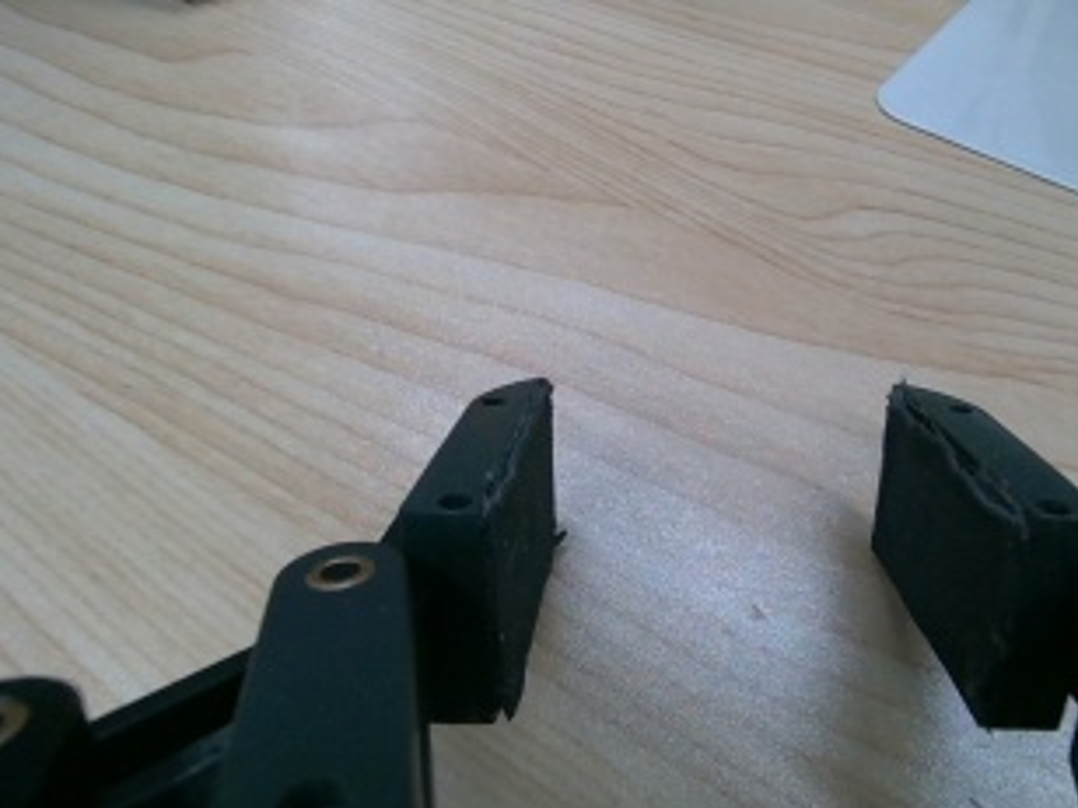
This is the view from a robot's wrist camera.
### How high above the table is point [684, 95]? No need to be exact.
0 millimeters

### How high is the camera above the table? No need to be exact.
99 millimeters

